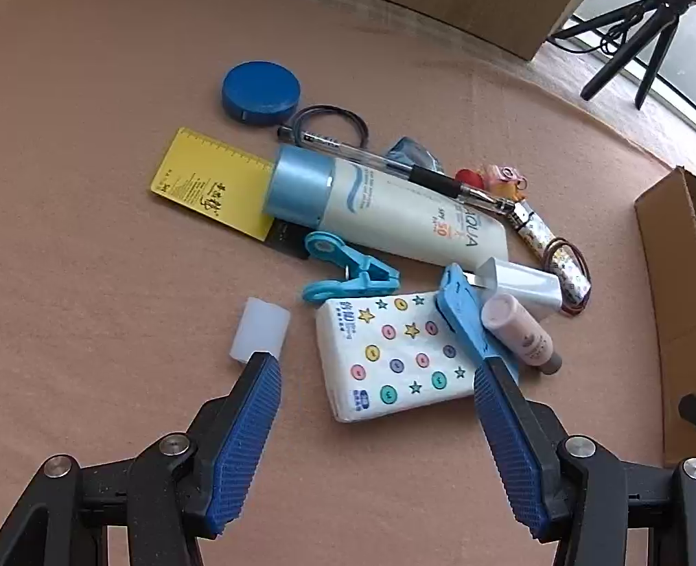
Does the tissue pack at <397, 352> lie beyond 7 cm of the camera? yes
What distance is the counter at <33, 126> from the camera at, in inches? The counter at <33, 126> sits about 7.6 in away.
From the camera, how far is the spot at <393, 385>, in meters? Roughly 0.177 m from the viewpoint.
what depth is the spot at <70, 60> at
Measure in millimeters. It's roughly 216 mm from the lens.
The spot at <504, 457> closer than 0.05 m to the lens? no
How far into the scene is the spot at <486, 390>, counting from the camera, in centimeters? That's 10.4 cm.
